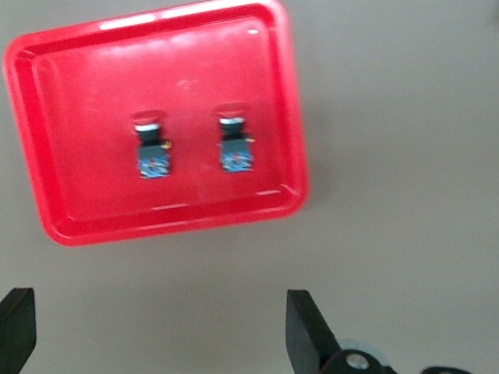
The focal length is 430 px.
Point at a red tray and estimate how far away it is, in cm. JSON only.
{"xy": [181, 64], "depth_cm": 51.1}
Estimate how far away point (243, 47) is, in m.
0.50
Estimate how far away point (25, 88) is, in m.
0.51
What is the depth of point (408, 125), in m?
0.51
